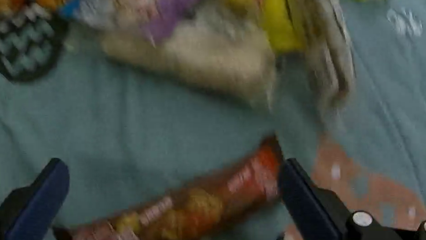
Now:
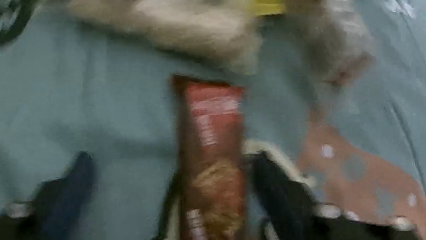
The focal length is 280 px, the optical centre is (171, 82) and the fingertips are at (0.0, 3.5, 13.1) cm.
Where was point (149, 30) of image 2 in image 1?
[177, 70]
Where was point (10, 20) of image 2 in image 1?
[42, 55]
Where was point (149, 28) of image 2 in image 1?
[176, 68]
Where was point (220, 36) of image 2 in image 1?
[242, 76]
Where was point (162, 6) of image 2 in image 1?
[188, 48]
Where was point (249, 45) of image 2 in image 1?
[268, 82]
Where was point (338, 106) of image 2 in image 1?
[344, 128]
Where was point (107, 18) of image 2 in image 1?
[137, 58]
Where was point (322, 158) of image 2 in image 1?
[331, 178]
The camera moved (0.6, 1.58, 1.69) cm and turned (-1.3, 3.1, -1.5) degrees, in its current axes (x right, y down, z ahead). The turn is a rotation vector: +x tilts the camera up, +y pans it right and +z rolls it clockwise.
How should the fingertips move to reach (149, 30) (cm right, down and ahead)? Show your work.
Match in image 1: (177, 70)
Lens distortion: small
Without the rotation = (177, 70) rotated by (1.3, -3.1, 1.5) degrees = (162, 64)
Parallax in y = 64 - 30 = 34 px
Pixels from centre = 64 - 82 = -18 px
Depth = (focal length * move down - pixels from centre * move ahead) / parallax = (280 * 1.58 - (-18) * 1.69) / 34 = (442.4 - (-30.42)) / 34 = 472.82 / 34 = 13.9 cm
Right of the camera = (x - centre x) * depth / focal length = (149 - 171) * 13.9 / 280 = -1.1 cm
Down from the camera = (y - centre y) * depth / focal length = (30 - 82) * 13.9 / 280 = -2.6 cm
From the fingertips = (right, down, depth) - fingertips = (-1.1, -2.6, 13.9) - (0.0, 3.5, 13.1) = (-1.1, -6.1, 0.8) cm
If I closed now, would that point be between the fingertips? no
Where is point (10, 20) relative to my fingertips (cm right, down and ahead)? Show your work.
Match in image 1: (42, 55)
Lens distortion: too large to triangulate
Depth ≈ 16.2 cm
Right of the camera ≈ -10.7 cm
Down from the camera ≈ -4.2 cm
From the fingertips = (right, down, depth) - fingertips = (-10.7, -4.2, 16.2) - (0.0, 3.5, 13.1) = (-10.7, -7.7, 3.1) cm
If I closed now, would that point be between the fingertips? no
